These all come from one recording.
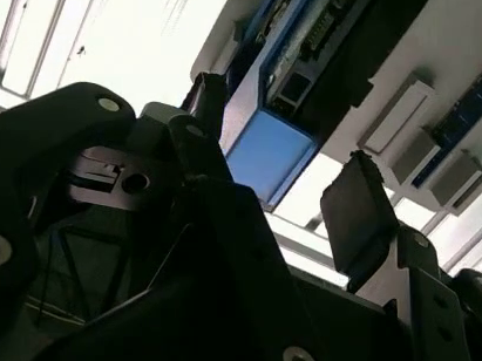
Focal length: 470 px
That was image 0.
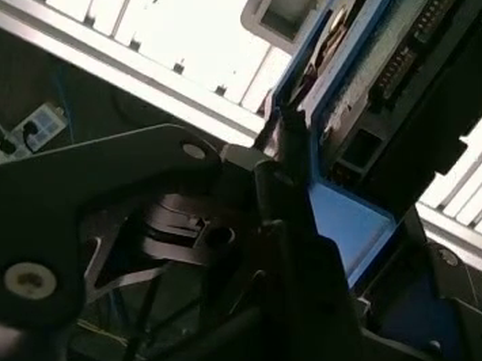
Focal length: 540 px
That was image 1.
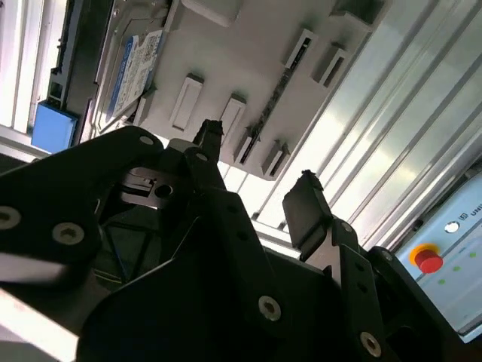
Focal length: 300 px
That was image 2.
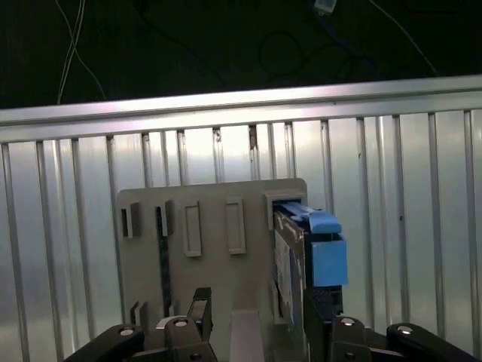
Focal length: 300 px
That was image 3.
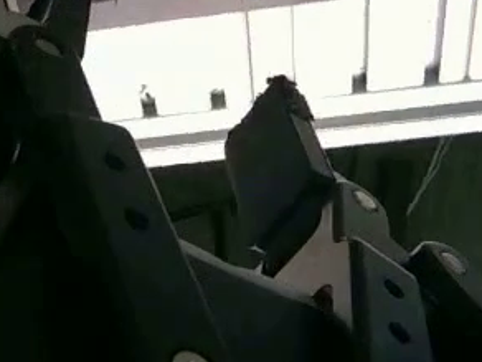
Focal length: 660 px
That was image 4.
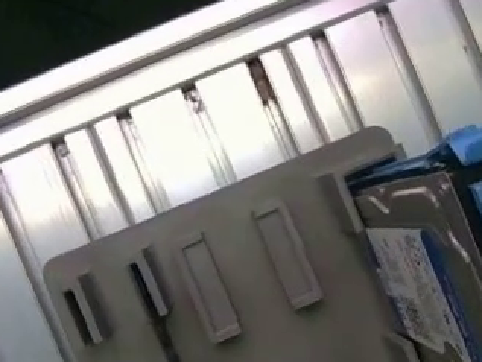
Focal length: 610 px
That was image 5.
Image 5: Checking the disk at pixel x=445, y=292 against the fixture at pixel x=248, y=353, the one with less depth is the disk.
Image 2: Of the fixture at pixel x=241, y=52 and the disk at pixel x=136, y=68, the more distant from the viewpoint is the fixture.
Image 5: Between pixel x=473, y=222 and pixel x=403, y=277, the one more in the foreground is pixel x=473, y=222.
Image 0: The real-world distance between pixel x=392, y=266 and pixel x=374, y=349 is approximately 3 centimetres.
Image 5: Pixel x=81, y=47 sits 119 centimetres from the camera.
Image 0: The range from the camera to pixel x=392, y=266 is 11 centimetres.
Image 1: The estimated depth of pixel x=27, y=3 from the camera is 46 centimetres.
